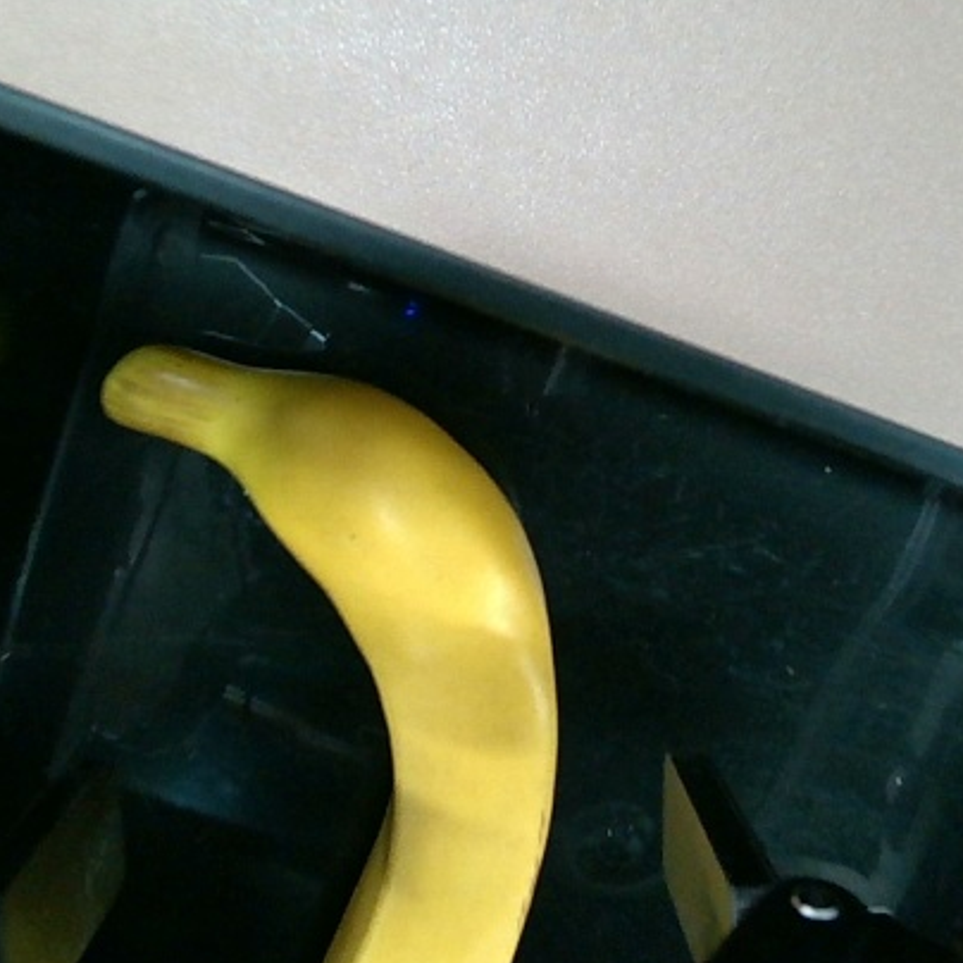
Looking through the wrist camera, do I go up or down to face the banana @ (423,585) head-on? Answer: up
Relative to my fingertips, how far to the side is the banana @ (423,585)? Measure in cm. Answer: right by 0.5cm
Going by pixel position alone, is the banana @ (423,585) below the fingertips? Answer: no
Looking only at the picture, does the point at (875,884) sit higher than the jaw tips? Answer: no
